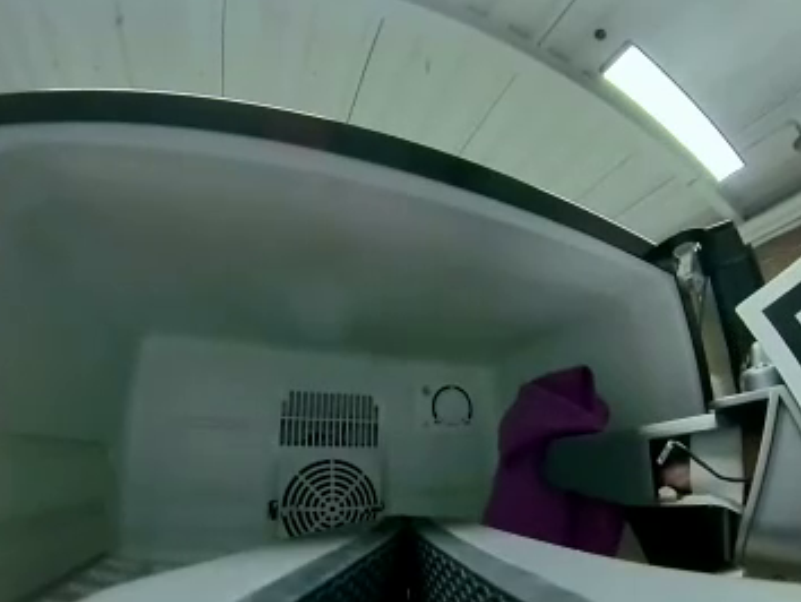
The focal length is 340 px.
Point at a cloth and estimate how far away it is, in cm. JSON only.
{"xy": [555, 406], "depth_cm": 18.1}
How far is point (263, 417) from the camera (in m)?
0.268
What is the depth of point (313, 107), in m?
1.606
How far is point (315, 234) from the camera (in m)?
0.146
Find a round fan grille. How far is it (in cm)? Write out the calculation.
Pixel: (329, 494)
Edges: (281, 503), (375, 485)
Size in the image = √((375 − 281)² + (503 − 485)²) = 96 px
True size ≈ 7.9 cm
Depth = focal length × true size / size in the image = 340 × 7.9 / 96 = 28.0 cm
